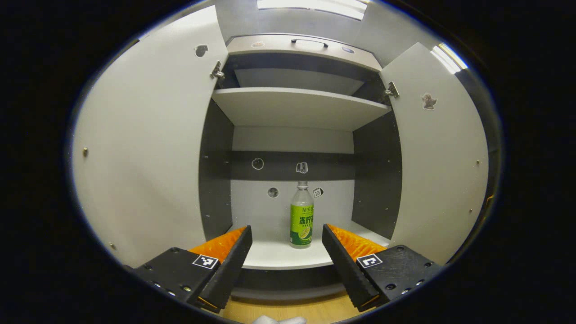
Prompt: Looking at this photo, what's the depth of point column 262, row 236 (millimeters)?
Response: Looks like 401 mm.

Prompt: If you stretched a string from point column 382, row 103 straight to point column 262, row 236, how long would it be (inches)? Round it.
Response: About 23 in.

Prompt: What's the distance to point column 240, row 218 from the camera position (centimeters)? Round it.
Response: Close to 46 cm.

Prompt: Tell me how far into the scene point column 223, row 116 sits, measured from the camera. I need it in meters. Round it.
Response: It's roughly 0.37 m from the lens.

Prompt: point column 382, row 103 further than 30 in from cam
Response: nope

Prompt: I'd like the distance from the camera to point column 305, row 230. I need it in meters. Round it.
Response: I'd say 0.32 m.

